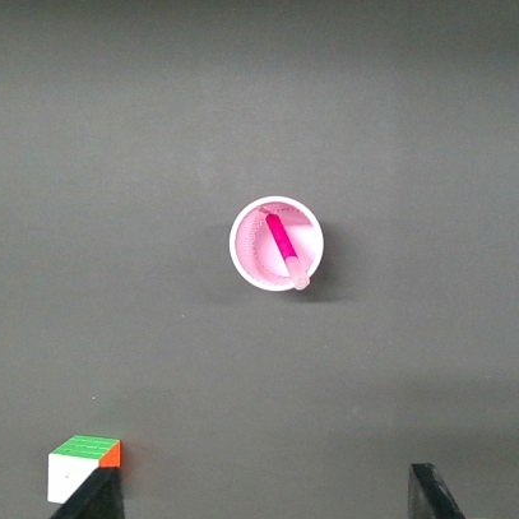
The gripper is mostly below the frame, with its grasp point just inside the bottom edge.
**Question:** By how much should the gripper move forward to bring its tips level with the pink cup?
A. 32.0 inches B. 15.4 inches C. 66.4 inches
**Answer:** B.

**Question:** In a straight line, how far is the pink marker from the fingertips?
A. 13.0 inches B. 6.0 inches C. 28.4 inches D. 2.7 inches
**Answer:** A.

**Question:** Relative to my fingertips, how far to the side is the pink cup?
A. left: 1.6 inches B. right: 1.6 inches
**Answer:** A.

